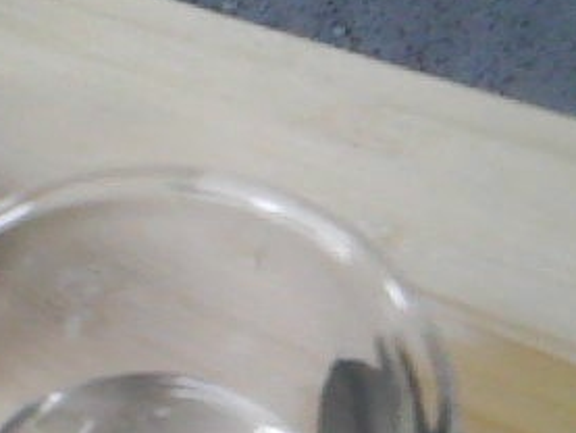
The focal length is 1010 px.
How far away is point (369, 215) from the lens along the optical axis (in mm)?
235

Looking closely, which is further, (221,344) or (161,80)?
(161,80)

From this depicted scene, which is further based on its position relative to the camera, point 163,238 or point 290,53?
point 290,53

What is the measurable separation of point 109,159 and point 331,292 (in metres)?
0.135

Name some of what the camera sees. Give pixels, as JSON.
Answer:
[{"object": "beaker", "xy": [150, 415]}]

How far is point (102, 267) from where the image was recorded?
0.369 ft

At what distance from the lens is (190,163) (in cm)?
24.3

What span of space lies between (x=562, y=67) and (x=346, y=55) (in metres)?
0.072

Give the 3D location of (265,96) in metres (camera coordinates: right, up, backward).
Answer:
(-0.006, 0.031, -0.262)

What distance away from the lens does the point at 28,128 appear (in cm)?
24.8

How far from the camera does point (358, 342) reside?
0.119 m

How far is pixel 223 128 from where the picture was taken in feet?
0.829

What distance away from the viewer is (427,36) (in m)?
0.320

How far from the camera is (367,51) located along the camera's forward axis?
313 mm

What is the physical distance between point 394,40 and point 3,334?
0.739 feet

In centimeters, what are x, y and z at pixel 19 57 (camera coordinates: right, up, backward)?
(-7.3, 4.3, -26.9)

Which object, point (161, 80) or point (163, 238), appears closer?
point (163, 238)

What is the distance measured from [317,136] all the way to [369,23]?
83 millimetres
